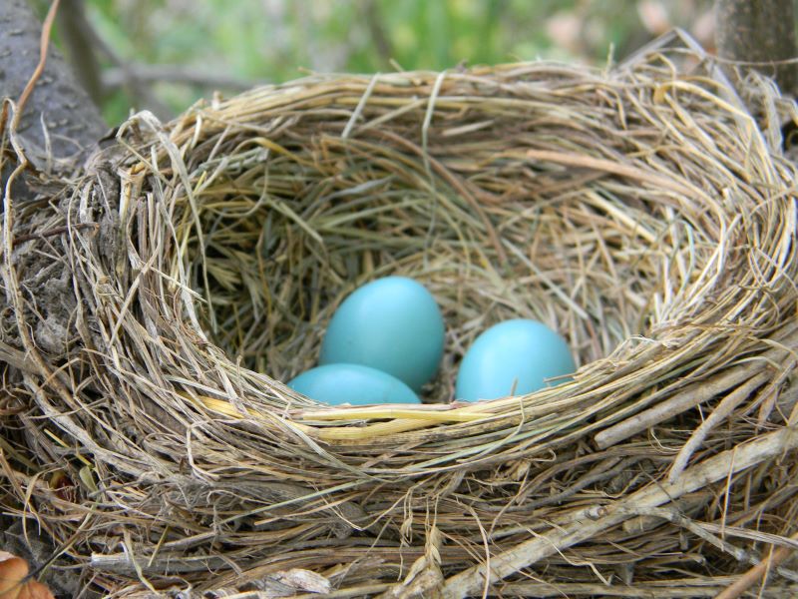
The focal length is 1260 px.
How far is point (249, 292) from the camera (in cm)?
28.1
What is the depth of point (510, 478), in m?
0.216
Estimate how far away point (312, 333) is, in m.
0.292
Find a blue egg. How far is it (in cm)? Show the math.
Location: (352, 385)
Edge pixels: (288, 382), (417, 396)
Span in the image = √((417 - 288)² + (396 - 382)²) = 130 px
Actual span ≈ 2.6 cm
Depth = focal length · actual span / span in the image = 1260 · 2.6 / 130 = 25.2 cm
